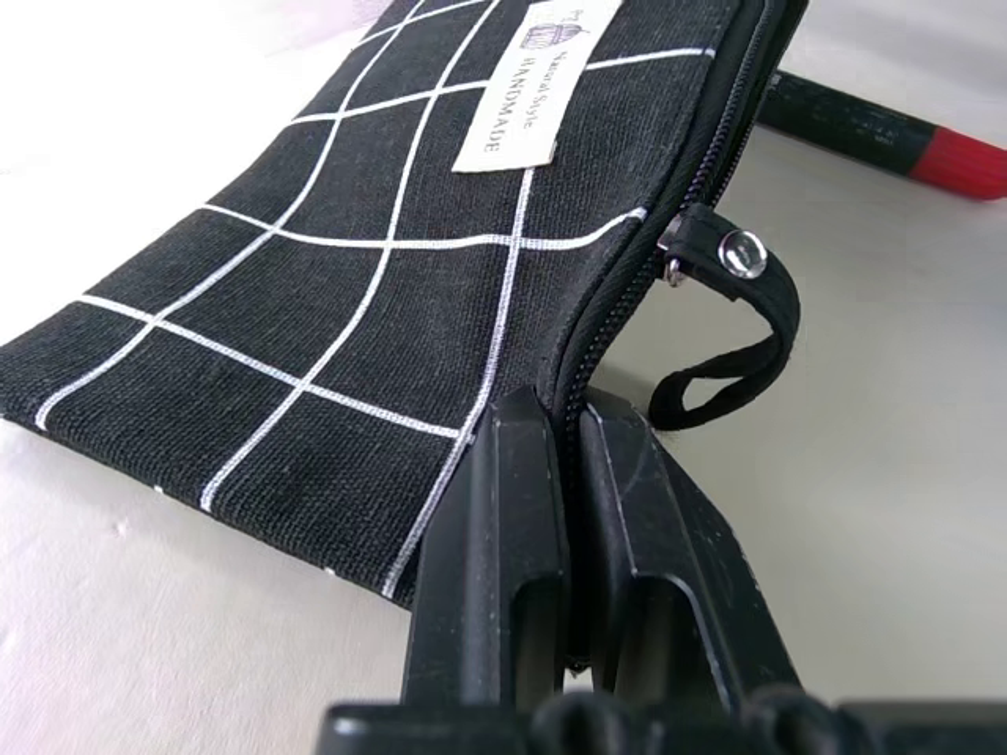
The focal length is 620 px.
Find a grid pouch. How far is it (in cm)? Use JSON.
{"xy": [291, 365], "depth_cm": 12.5}
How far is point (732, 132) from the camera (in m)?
0.10
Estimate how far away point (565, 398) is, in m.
0.08
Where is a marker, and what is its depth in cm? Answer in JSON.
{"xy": [883, 137], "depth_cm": 22.0}
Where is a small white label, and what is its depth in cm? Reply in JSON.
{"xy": [523, 106], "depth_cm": 13.6}
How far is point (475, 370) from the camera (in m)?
0.11
